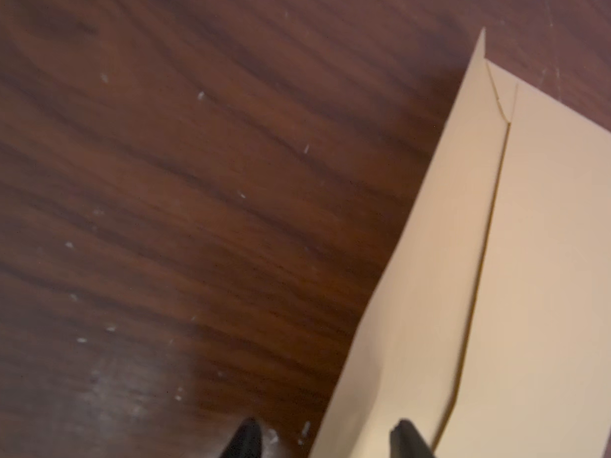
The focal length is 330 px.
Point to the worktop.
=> x=104, y=144
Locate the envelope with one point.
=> x=542, y=273
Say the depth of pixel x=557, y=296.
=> roughly 5.0 inches
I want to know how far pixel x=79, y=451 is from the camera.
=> roughly 3.9 inches
